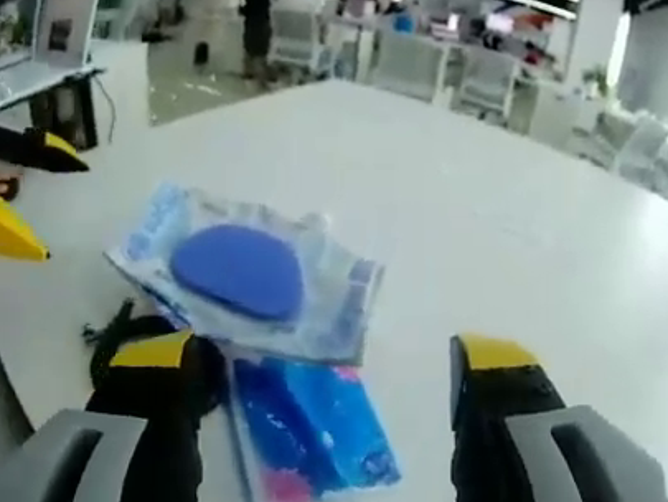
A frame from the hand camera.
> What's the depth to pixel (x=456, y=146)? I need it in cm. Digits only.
75.6
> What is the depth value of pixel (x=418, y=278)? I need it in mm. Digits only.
393
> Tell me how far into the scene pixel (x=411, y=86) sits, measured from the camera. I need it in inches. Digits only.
88.7
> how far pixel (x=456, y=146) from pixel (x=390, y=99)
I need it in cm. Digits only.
37.2
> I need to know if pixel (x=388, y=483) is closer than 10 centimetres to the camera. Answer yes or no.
no
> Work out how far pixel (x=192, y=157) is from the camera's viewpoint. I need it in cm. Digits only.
54.9
